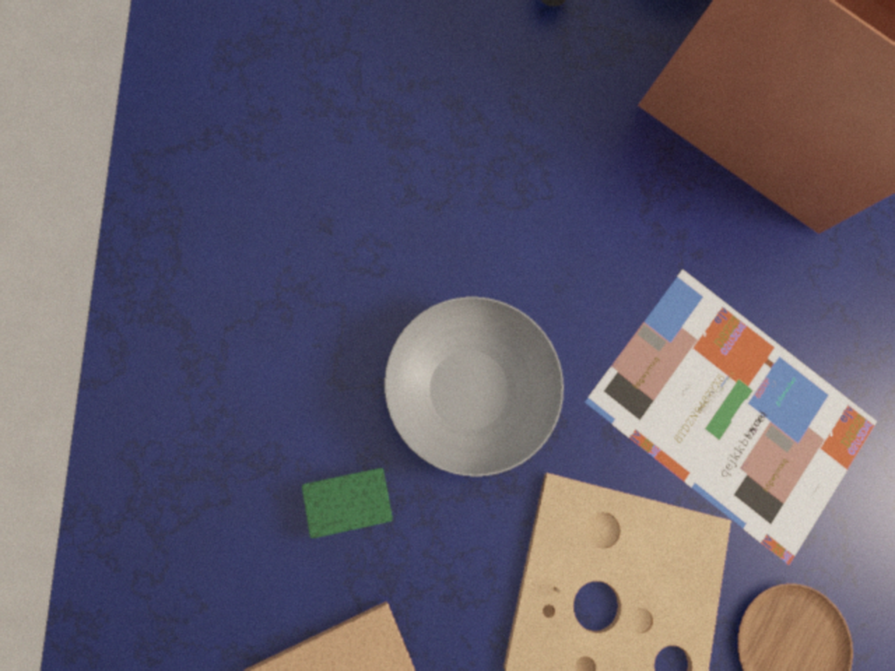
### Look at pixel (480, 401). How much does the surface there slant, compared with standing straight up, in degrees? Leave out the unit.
90

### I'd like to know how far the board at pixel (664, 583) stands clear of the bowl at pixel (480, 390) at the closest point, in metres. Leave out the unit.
0.041

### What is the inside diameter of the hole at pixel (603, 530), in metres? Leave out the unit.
0.039

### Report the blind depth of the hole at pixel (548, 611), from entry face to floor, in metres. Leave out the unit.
0.010

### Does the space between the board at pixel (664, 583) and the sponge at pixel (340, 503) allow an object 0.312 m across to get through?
nope

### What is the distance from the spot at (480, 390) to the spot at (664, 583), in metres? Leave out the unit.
0.294

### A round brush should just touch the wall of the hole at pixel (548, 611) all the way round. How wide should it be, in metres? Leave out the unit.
0.014

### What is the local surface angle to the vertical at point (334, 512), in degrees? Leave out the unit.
90

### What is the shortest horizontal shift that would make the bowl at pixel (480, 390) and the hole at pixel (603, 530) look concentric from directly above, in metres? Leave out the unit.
0.215

